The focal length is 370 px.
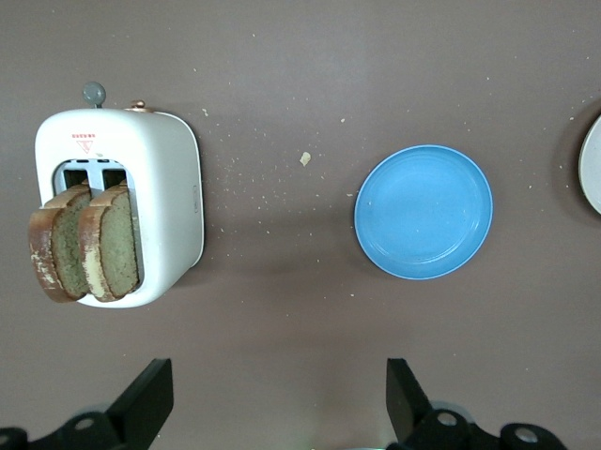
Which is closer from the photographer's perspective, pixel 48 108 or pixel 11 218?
pixel 48 108

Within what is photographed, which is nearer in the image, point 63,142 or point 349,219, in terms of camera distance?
point 63,142

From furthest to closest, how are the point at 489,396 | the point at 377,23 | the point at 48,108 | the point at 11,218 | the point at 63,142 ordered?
the point at 489,396 > the point at 11,218 > the point at 48,108 > the point at 377,23 > the point at 63,142

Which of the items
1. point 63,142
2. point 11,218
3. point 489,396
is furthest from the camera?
point 489,396

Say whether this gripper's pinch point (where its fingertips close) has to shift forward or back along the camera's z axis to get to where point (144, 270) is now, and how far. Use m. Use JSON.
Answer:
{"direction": "forward", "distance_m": 0.239}

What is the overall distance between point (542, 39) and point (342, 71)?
26.9cm

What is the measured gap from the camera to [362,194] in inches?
20.73

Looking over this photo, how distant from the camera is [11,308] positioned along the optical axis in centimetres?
59.7

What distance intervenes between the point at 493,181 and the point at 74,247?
54.3 cm

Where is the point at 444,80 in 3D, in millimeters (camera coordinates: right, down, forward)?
(194, -205, 498)

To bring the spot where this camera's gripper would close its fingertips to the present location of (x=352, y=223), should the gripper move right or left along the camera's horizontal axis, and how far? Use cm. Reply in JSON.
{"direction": "right", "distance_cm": 8.4}

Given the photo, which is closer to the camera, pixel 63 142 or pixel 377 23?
pixel 63 142

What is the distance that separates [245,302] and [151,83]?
352 mm

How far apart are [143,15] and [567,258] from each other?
71.2 cm

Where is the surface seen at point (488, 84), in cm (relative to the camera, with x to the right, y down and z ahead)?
(25.6, -19.9, 49.8)

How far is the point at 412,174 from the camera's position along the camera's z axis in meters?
0.526

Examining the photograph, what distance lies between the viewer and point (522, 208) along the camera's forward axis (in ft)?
1.775

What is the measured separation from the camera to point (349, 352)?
1.991 ft

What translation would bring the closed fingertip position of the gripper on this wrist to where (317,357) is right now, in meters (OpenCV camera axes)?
(0.034, 0.154, 0.446)

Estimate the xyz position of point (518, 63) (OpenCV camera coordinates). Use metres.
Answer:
(0.293, -0.226, 0.491)

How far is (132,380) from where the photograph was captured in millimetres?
627

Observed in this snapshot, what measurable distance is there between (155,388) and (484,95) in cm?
53.8

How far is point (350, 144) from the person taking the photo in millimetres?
522

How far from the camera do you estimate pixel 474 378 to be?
61.4 cm

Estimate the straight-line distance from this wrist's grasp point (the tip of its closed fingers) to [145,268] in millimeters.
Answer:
291

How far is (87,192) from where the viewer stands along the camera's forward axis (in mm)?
381

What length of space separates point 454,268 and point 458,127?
0.673 ft
